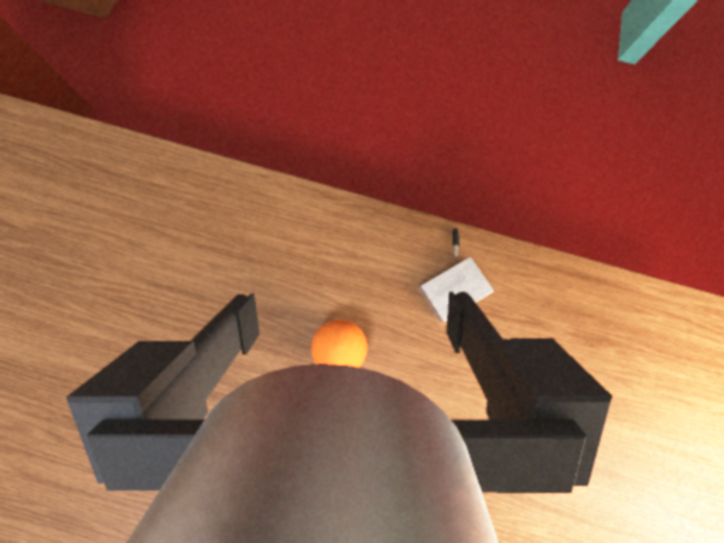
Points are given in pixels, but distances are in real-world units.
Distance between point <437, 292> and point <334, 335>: 15.8 cm
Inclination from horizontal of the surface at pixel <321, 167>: 0°
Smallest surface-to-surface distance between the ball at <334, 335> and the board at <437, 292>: 10.2 cm
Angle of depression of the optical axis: 75°
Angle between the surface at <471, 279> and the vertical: 89°
